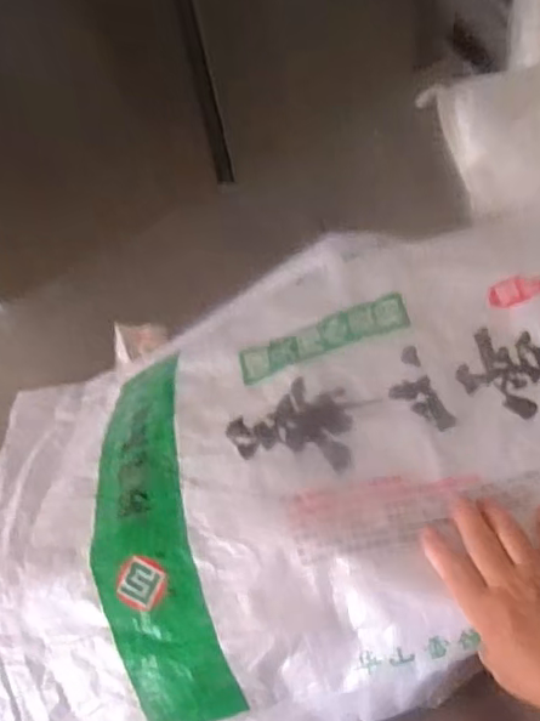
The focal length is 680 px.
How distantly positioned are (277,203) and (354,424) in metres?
2.027

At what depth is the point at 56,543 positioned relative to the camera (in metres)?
0.562

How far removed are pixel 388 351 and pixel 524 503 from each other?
0.546ft

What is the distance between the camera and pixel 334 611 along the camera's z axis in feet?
1.546

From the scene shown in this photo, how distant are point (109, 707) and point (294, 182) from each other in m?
2.145

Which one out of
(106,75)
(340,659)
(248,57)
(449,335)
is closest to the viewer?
(340,659)

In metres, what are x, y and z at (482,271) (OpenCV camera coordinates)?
(0.181, -0.072, 0.602)

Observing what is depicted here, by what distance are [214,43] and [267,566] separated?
207.8 cm

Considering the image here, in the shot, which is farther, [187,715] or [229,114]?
[229,114]

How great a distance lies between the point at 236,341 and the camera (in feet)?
2.163

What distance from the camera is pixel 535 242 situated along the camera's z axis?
2.026 ft

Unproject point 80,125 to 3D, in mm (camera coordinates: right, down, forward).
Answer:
(-457, -556, 2154)

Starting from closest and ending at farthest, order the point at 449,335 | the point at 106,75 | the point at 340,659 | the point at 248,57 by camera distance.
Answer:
the point at 340,659 → the point at 449,335 → the point at 106,75 → the point at 248,57

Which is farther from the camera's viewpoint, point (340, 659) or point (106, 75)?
point (106, 75)

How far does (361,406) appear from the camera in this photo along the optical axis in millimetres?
548

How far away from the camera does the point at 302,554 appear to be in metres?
0.487

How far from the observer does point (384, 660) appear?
1.507 feet

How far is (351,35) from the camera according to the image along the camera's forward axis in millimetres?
2320

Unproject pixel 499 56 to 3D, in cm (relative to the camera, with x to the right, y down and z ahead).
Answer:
(27.4, -33.7, 89.3)

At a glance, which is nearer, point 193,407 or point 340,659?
point 340,659

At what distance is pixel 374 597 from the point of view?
18.24 inches

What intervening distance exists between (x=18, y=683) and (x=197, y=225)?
184.9 cm

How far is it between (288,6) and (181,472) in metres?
2.008
